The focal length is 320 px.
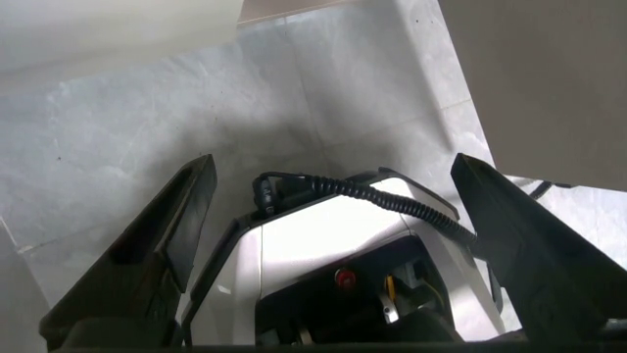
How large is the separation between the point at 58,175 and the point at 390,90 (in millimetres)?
647

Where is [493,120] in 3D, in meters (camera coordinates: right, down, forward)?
(0.358, -0.117, 0.622)

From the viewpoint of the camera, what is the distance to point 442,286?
50.6 centimetres

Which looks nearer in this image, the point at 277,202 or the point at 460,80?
the point at 277,202

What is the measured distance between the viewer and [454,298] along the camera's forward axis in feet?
1.671

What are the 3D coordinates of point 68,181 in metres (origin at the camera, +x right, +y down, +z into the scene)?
(-0.411, 0.004, 0.543)

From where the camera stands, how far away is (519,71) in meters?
0.524

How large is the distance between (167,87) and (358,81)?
37.1cm

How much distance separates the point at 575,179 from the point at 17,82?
2.609ft

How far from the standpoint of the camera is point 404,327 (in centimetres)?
40.2

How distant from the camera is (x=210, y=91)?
1.931 feet

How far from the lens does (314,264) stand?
1.430 ft

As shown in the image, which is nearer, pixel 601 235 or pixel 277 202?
pixel 277 202

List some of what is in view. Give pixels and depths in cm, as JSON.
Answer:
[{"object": "pale tiled floor", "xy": [128, 127], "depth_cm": 55.8}]

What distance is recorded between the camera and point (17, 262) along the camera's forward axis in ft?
1.735

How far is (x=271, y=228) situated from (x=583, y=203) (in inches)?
39.92

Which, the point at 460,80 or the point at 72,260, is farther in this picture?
the point at 460,80

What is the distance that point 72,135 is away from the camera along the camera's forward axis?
53.4cm
